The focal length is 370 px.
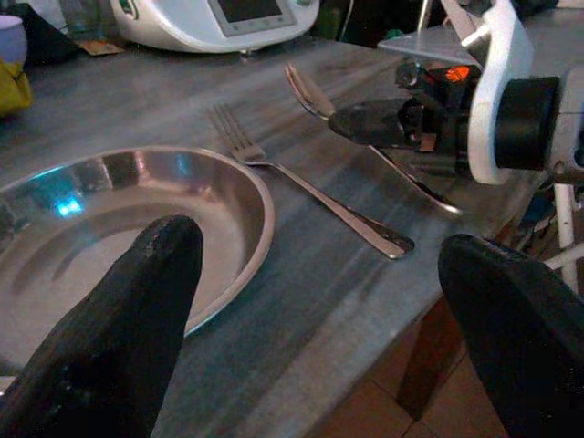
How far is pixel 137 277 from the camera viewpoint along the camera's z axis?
69 mm

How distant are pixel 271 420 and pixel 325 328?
4.5 cm

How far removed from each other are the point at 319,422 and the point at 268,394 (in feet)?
0.070

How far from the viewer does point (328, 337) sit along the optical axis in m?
0.161

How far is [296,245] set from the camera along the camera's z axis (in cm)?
20.6

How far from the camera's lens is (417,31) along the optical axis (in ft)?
2.145

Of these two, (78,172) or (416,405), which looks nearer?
(78,172)

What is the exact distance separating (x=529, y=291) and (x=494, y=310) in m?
0.010

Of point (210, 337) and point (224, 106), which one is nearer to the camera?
point (210, 337)

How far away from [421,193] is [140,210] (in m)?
0.177

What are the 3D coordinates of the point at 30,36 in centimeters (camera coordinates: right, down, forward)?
(-34.7, -23.7, 48.2)

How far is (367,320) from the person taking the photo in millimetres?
168

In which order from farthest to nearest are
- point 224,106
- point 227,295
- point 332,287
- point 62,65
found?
point 62,65 > point 224,106 > point 332,287 > point 227,295

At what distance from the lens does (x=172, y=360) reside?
0.082 m

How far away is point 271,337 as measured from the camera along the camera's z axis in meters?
0.161

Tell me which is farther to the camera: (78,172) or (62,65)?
(62,65)

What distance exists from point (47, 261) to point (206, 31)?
14.62 inches

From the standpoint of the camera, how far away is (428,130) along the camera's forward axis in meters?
0.207

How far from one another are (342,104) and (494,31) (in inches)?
7.68

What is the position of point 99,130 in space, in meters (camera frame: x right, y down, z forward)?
(-0.178, -0.080, 0.333)

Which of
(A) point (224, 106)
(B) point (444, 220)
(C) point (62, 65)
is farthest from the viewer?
(C) point (62, 65)

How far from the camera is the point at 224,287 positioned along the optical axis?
0.178 m

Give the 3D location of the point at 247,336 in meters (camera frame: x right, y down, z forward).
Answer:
(-0.021, 0.052, 0.161)
